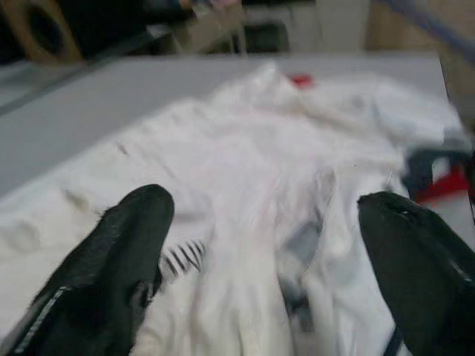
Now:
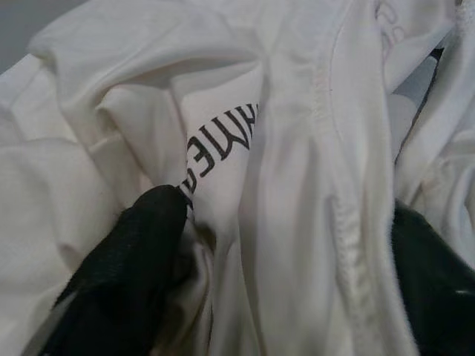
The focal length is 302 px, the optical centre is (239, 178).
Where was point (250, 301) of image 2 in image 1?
out of view
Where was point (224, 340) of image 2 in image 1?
out of view
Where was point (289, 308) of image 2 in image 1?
out of view
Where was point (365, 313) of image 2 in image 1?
out of view
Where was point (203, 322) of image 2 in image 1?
out of view
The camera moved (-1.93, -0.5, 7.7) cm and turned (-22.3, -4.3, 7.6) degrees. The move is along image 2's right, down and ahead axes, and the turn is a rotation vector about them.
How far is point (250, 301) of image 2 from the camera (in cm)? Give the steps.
In image 1: out of view, so can't triangulate
Depth ≈ 8.4 cm
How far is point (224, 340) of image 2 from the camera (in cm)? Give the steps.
In image 1: out of view, so can't triangulate
Depth ≈ 8.0 cm
